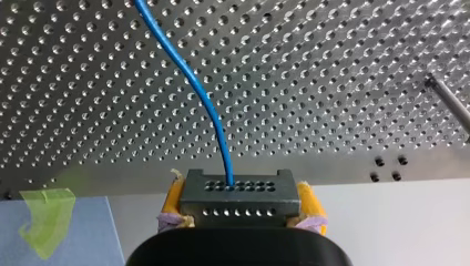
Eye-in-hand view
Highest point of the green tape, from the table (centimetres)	7.2
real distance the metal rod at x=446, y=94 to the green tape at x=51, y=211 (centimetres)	51.1
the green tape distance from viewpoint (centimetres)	47.2
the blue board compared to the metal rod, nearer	metal rod
